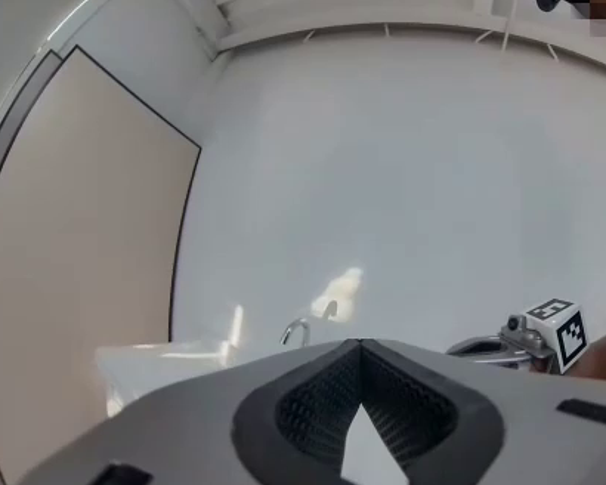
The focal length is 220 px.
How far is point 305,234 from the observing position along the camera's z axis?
93.3 cm

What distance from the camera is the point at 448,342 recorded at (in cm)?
61.6

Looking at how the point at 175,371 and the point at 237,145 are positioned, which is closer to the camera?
the point at 175,371

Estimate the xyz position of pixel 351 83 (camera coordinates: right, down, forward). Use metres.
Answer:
(0.229, -0.890, 1.057)

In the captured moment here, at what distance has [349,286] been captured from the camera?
809mm

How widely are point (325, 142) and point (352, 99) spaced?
0.995 ft

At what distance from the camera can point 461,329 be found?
60.7 cm

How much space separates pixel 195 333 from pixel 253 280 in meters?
0.42

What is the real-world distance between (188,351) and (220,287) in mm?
311

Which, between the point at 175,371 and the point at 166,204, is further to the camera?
the point at 166,204

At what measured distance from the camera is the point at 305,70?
1.23 m

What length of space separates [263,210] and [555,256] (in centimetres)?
124.6

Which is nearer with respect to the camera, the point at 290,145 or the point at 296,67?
the point at 290,145

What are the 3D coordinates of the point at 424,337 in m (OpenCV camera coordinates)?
(0.403, 0.338, 0.655)

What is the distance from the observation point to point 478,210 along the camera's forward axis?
665 mm

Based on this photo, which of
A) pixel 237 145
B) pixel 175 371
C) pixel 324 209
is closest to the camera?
pixel 175 371

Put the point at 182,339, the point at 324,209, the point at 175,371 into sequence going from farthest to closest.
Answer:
1. the point at 182,339
2. the point at 324,209
3. the point at 175,371

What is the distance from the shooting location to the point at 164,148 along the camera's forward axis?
3.790ft

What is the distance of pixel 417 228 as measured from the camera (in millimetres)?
752

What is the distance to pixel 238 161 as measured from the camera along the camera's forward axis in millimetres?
1203

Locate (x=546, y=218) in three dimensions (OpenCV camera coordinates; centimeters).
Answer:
(91.8, -8.8, 53.4)

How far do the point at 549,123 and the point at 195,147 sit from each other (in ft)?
6.57

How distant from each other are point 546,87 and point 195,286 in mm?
2160
